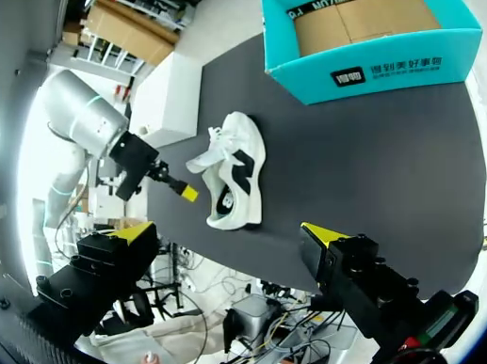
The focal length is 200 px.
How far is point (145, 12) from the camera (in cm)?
257.4
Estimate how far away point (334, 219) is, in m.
0.331
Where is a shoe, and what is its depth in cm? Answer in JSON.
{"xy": [233, 160], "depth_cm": 44.0}
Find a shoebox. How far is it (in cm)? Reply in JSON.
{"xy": [365, 21], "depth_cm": 30.5}
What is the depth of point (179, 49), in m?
2.884
